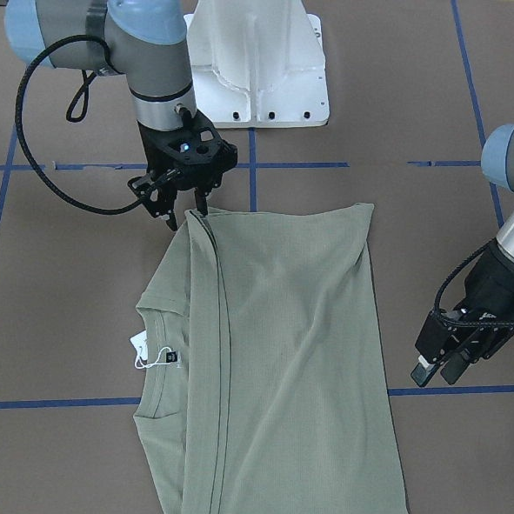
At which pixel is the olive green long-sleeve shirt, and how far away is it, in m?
(265, 417), 0.808 m
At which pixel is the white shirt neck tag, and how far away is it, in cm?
(139, 343), 85.4 cm
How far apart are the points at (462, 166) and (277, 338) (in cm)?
44.5
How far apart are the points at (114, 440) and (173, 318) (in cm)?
19.0
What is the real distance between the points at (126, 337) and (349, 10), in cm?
77.9
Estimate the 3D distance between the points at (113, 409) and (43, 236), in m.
0.307
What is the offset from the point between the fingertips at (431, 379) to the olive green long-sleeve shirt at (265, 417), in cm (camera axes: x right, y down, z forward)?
-20.2, 6.0, 9.6
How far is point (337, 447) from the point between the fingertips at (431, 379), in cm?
16.9
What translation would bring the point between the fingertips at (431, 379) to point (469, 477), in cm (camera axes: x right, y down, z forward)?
7.1, 14.1, 9.2
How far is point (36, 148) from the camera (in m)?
1.002
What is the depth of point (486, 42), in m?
1.140
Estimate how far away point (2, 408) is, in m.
0.812
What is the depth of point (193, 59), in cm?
104.4
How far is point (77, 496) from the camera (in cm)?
77.3
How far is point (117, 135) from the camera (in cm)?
101.6
